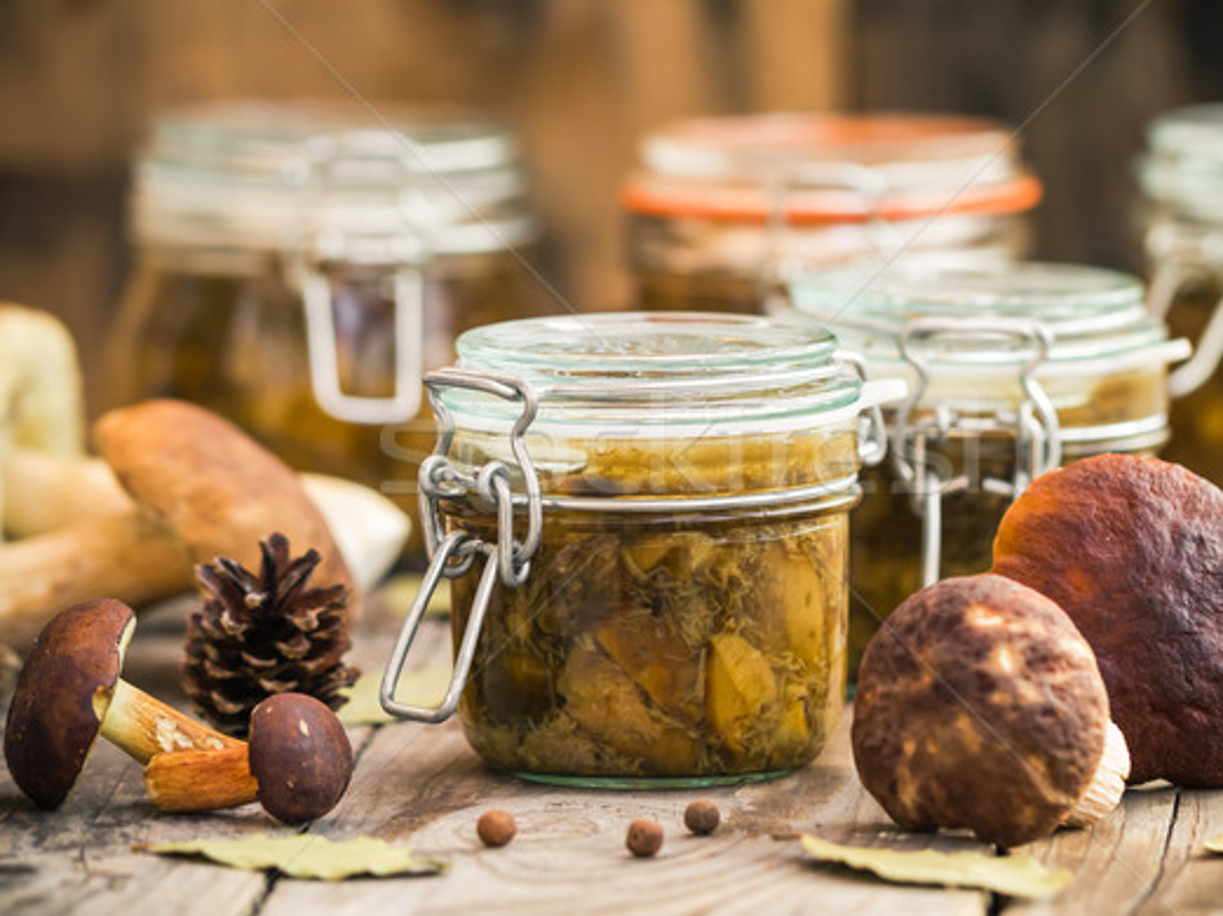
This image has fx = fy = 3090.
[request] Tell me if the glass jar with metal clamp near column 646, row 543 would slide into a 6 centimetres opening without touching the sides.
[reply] nope
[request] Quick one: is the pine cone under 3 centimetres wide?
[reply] nope
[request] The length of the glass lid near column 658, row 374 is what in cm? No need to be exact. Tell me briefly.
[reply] Roughly 8 centimetres.
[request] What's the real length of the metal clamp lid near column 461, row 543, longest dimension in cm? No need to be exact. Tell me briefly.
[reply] Probably 7 centimetres.
